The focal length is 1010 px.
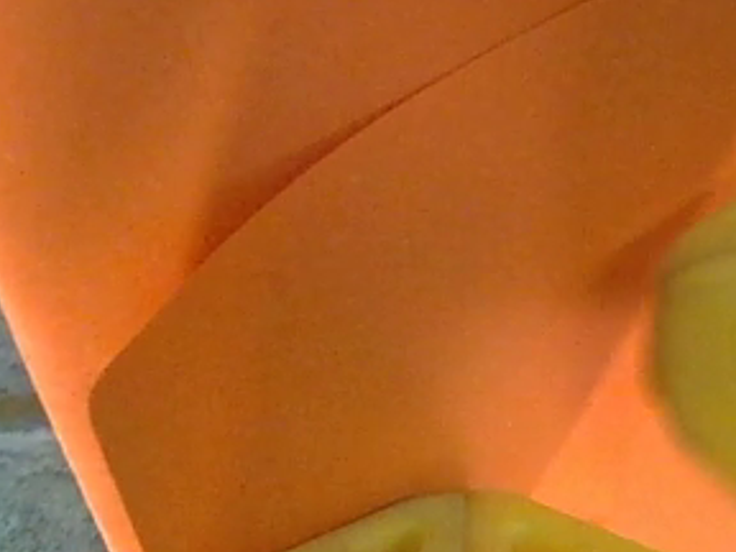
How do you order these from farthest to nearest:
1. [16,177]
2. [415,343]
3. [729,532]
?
[729,532], [415,343], [16,177]

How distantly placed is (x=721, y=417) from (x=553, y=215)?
0.074 feet

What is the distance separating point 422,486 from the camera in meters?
0.09

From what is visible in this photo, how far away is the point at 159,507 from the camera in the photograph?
7.8 centimetres

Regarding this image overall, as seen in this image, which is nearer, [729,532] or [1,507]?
[1,507]

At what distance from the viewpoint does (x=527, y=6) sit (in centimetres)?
8.1

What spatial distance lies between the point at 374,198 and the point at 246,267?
1.2 cm

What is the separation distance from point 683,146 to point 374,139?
3.5 centimetres

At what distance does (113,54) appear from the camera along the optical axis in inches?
2.58

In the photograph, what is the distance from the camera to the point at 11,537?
2.91 inches

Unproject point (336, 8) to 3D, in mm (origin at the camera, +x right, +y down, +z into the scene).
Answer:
(-2, -20, 73)

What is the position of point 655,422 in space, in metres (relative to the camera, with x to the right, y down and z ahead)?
(0.030, 0.015, 0.103)

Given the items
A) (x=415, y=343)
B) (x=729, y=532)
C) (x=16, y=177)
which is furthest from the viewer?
(x=729, y=532)

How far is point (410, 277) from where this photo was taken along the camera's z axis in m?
0.08

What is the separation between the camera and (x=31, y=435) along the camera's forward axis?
0.237ft

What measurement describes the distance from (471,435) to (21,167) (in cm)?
4.7

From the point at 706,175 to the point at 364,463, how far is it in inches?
1.73

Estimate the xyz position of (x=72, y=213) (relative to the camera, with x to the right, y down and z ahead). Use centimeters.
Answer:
(-1.9, -0.4, 6.7)

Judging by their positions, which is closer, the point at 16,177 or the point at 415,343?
the point at 16,177

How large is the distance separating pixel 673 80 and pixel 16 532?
6.7cm

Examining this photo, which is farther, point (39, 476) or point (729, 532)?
point (729, 532)

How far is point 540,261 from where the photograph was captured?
0.09 metres

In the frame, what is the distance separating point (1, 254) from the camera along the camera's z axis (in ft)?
0.22
